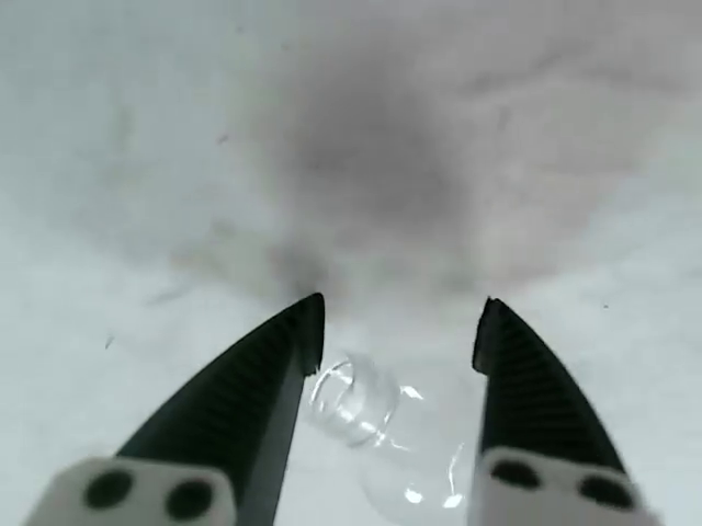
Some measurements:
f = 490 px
Please report the distance between the lens and point x=585, y=46. Give it in centimetres. Roughly is fine. Leave out the unit. 13
Estimate how far from the lens point x=56, y=271 is. Give it in centimetres. Roughly is fine. Leave out the unit. 14
How long would a straight line from point x=56, y=271 to point x=290, y=265 be in centimetres? Roughly is fine. Leave out the unit. 7
depth from camera for point x=654, y=297
Give it in centimetres. Roughly is fine. Leave out the unit. 17
Point x=654, y=297 is how far from point x=585, y=46 in centimetres? Roughly is fine. Leave out the unit. 9
Tell me the distance from the viewpoint to point x=436, y=81. Give it in centimetres. Roughly is fine. Leave out the unit. 13
